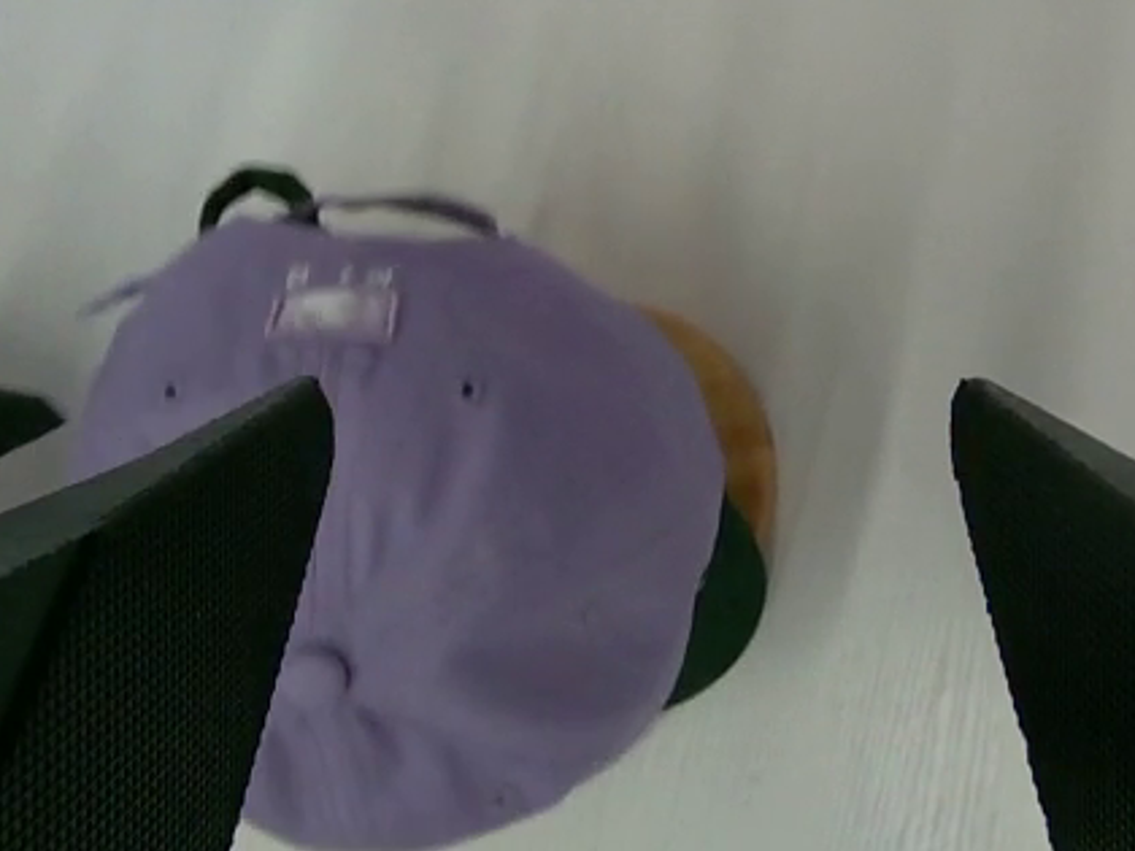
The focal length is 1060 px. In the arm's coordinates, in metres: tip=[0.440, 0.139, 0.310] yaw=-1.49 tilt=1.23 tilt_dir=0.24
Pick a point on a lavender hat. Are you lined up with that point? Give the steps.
Lavender hat: at (528, 522)
Spot straight below the gripper: (971, 526)
Offset right in the image ~ -0.074 m
Offset up in the image ~ -0.009 m
Image right, in the arm's axes = (cos(yaw), sin(yaw)) = (cos(-1.49), sin(-1.49)) = (0.081, -0.997)
Image up, in the arm's axes = (-sin(yaw), cos(yaw)) = (0.997, 0.081)
Move = offset right * image right + offset up * image up = -0.074 * (0.081, -0.997) + (-0.009) * (0.997, 0.081) = (-0.015, 0.073) m
Goal = tip + move = (0.440, 0.139) + (-0.015, 0.073) = (0.425, 0.212) m
Length of the move = sqrt((-0.015)**2 + 0.073**2) = 0.075 m
Lined up (within 0.02 m)? 0.075 >= 0.02, so no
